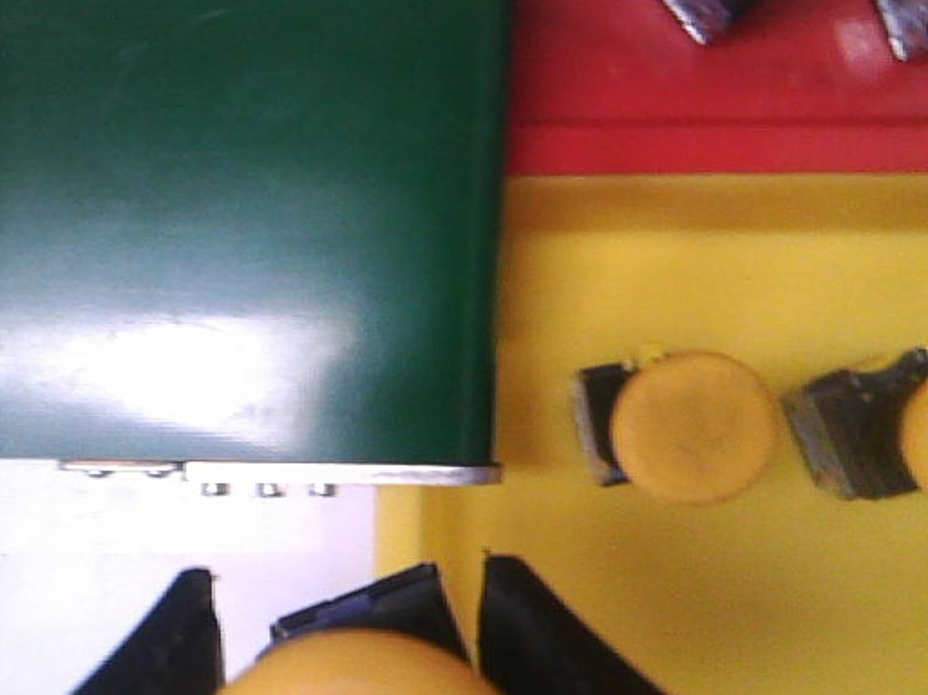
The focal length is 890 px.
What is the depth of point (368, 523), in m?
0.295
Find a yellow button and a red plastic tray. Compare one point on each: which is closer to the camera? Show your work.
Yellow button: at (697, 415), depth ≈ 21.1 cm
Red plastic tray: at (802, 89), depth ≈ 28.0 cm
Compare the depths: 21.1 < 28.0
Closer: yellow button
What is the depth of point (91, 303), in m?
0.228
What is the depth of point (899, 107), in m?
0.278
